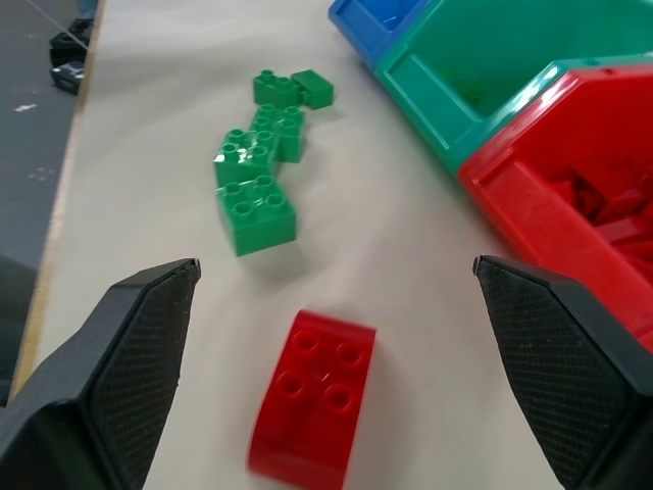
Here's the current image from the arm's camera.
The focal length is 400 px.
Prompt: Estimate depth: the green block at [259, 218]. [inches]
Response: The depth is 7.4 inches.

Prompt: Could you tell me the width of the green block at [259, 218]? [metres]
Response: Looks like 0.032 metres.

